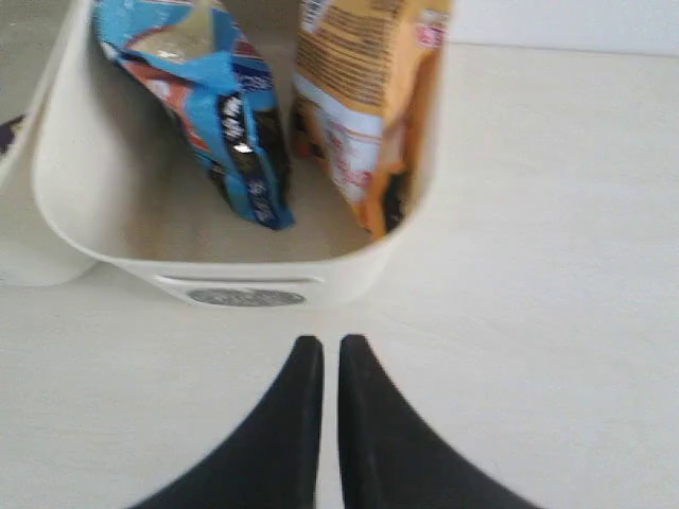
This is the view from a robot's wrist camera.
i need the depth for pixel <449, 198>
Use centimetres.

37.3cm

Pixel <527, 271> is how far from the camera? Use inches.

13.9in

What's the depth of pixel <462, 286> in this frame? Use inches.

13.8in

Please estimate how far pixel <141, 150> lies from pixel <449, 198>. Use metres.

0.209m

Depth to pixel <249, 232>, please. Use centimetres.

36.2cm

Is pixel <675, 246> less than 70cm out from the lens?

yes

